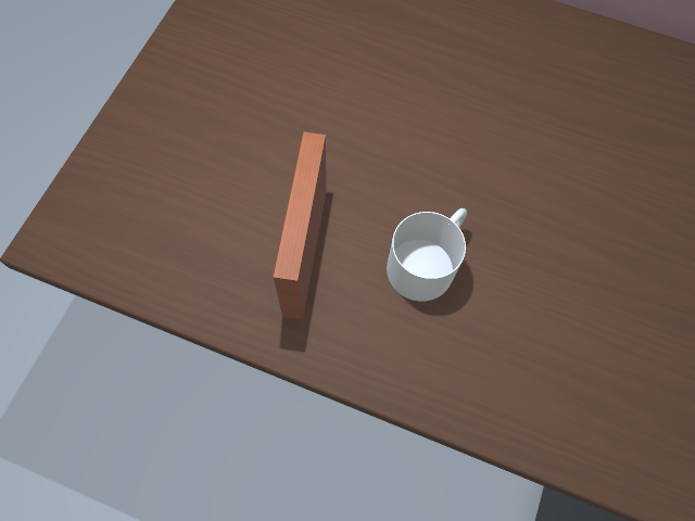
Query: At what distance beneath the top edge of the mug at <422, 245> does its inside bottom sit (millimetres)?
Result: 77 mm
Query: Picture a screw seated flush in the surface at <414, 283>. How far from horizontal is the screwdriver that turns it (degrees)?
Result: 0 degrees
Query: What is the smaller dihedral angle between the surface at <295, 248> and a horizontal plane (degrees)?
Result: 0 degrees
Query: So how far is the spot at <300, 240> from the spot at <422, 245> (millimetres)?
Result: 209 mm
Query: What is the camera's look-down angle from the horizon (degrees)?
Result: 67 degrees
